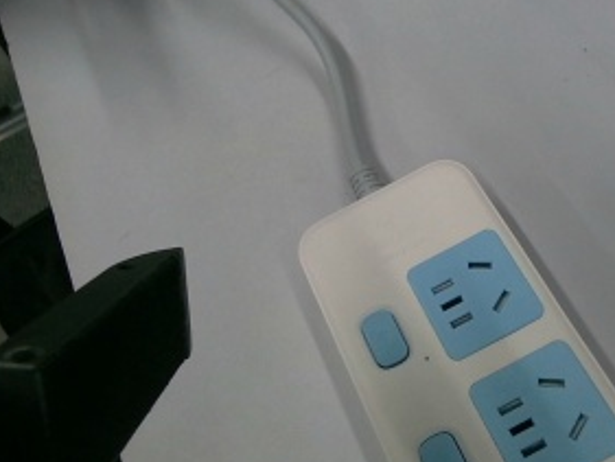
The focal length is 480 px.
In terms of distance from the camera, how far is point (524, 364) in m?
0.139

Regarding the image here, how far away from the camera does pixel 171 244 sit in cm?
23.0

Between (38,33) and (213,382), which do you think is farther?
(38,33)

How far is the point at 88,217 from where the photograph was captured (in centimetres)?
25.0

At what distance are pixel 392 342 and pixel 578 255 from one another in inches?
3.27

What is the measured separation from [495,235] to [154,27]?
9.19 inches

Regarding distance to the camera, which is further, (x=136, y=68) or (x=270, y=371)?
(x=136, y=68)

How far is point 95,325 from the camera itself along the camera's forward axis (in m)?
0.068

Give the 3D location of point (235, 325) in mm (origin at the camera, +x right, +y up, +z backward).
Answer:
(-30, -40, -206)

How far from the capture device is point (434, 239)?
16.2 centimetres

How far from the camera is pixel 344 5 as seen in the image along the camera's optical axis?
251 millimetres

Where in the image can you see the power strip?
[462, 336]

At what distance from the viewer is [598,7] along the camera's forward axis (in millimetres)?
204

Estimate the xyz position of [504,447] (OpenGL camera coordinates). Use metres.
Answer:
(0.058, -0.064, -0.133)

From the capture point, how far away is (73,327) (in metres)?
0.067

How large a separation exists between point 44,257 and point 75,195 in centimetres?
17.6

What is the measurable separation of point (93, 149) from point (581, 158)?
0.786 ft

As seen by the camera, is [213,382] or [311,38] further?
[311,38]
